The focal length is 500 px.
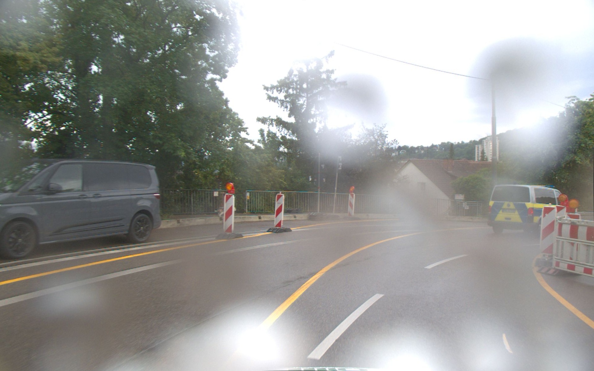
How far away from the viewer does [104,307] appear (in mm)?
6179

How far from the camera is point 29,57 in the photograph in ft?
39.6

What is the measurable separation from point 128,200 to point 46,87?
866cm

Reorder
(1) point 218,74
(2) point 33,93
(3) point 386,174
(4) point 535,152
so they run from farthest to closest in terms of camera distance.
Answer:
(4) point 535,152 > (3) point 386,174 > (1) point 218,74 > (2) point 33,93

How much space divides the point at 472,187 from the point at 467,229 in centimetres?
1275

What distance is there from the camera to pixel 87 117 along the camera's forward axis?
702 inches

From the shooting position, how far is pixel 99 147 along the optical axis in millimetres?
16274

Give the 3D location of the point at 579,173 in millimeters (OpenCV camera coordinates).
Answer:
(20815, -640, 37494)

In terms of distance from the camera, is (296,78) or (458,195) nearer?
(458,195)

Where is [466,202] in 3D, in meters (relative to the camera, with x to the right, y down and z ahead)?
(10.51, 1.24, 32.01)

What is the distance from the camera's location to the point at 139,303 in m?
6.43

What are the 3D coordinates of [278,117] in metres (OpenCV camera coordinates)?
(-1.50, -3.92, 31.79)

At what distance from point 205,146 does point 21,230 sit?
999 centimetres

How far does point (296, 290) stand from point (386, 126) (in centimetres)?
2276

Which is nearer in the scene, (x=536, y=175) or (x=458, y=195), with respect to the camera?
(x=458, y=195)

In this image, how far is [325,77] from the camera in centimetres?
3647

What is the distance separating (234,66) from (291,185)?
12.7 m

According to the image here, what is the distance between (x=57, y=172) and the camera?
33.5ft

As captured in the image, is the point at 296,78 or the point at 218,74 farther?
the point at 296,78

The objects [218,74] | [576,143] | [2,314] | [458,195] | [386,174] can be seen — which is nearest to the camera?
[2,314]

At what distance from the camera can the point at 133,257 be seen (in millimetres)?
9988

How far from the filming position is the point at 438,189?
54.5 meters

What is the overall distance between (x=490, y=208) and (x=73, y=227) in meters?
15.3
